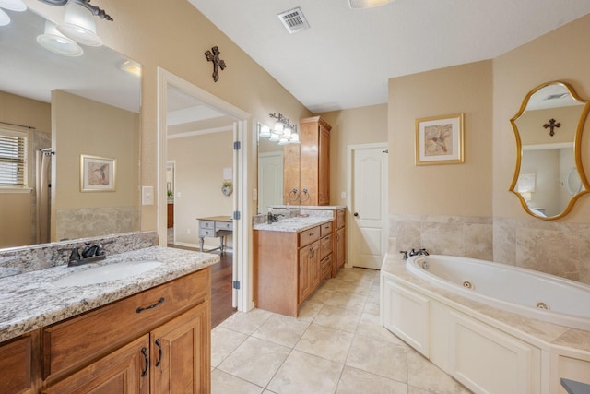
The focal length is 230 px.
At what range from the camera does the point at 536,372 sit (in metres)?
1.19

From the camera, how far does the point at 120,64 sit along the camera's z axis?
1.34 metres

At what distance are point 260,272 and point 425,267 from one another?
1743mm

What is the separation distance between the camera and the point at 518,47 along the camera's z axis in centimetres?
227

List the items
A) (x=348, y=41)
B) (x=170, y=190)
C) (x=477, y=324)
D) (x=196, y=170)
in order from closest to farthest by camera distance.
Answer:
1. (x=477, y=324)
2. (x=348, y=41)
3. (x=196, y=170)
4. (x=170, y=190)

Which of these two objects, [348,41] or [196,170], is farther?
[196,170]

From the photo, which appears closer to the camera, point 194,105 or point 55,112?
point 55,112

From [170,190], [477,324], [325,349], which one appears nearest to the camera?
[477,324]

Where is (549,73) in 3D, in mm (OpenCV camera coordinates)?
(2312, -1120, 2096)

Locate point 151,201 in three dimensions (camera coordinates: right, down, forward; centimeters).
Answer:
(-93, 3, 149)

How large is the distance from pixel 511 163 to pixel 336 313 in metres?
2.35

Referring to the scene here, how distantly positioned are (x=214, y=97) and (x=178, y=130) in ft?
11.2

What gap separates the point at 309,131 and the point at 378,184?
4.63ft

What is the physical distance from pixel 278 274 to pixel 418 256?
152 centimetres

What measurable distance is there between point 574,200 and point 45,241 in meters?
3.70

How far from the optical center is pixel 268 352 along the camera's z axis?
182 cm

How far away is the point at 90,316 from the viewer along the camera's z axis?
77 centimetres

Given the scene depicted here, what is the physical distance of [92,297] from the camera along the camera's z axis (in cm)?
76

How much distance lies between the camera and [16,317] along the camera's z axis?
0.62 m

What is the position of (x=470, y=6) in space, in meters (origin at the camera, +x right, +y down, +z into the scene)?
(1.36, -1.47, 1.79)

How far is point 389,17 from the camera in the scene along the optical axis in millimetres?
1911

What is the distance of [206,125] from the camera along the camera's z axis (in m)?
4.48
